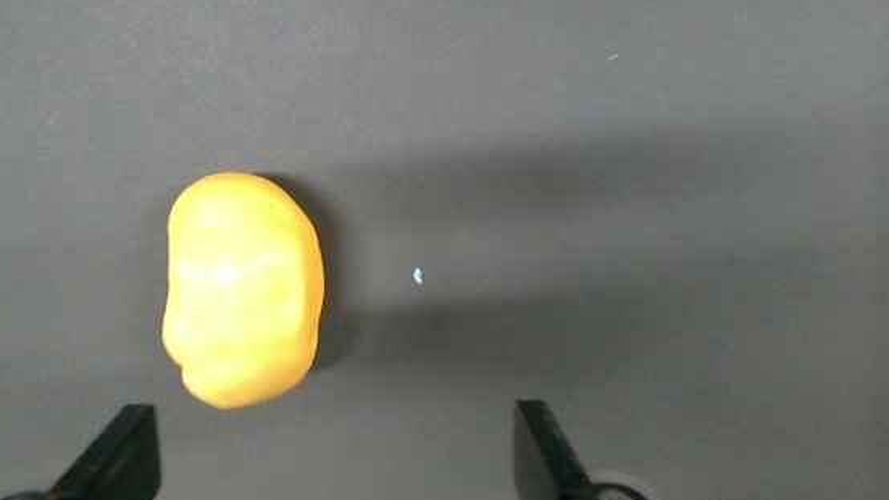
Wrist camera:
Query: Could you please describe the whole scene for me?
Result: A glossy yellow, potato-like object rests on a plain grey surface, casting soft shadows to its right. A tiny pale speck lies near it, and two dark gripper fingers show at the bottom edge.
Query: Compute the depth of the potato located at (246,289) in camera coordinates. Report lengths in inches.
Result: 9.3
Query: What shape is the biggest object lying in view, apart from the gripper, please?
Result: It is a lumpy, rounded oval.
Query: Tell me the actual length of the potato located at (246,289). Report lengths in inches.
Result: 3.6
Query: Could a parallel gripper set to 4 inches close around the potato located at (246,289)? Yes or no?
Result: Yes
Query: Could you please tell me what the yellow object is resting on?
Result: On a plain grey surface
